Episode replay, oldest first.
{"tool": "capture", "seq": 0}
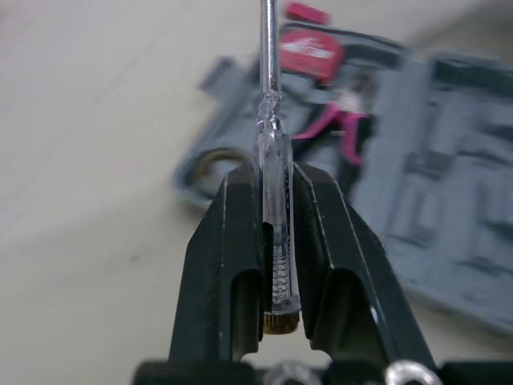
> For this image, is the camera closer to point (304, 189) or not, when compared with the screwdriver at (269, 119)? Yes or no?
Yes.
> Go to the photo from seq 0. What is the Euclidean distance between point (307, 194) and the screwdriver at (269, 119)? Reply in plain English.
roughly 4.3 cm
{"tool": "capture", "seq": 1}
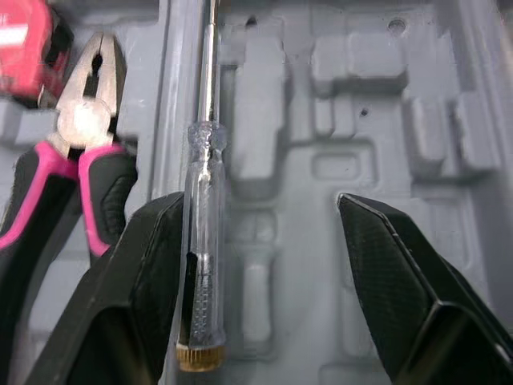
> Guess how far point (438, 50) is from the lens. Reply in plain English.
13.0 cm from the camera.
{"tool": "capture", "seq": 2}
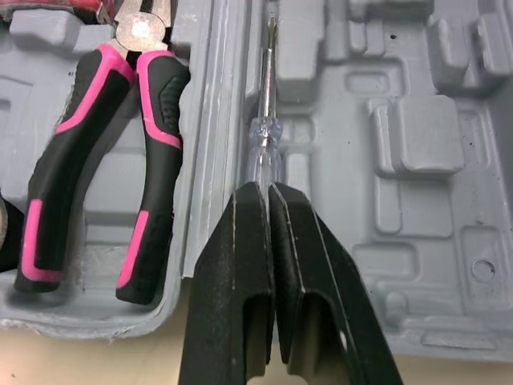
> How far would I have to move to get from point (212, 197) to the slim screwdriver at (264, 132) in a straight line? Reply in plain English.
Around 3.3 cm.
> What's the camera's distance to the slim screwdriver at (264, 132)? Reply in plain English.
12.2 cm or so.
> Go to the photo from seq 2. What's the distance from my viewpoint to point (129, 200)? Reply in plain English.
It's roughly 12.6 cm from the lens.
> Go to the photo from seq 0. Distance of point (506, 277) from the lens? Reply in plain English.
Maybe 17.8 cm.
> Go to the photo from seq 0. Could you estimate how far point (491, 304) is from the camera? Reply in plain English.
I'd estimate 17.0 cm.
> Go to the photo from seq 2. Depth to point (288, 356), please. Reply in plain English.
6.7 cm or so.
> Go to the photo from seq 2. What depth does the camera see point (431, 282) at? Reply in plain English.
Close to 11.4 cm.
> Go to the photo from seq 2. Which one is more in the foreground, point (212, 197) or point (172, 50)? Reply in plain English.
Point (212, 197) is closest.
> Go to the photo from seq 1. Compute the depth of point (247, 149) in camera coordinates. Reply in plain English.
About 11.7 cm.
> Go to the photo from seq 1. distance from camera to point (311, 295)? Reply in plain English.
Somewhere near 11.4 cm.
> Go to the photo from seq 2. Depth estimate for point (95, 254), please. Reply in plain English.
12.7 cm.
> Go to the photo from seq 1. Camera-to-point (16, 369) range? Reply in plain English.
Depth: 11.5 cm.
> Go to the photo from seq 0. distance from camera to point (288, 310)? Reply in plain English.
Maybe 7.8 cm.
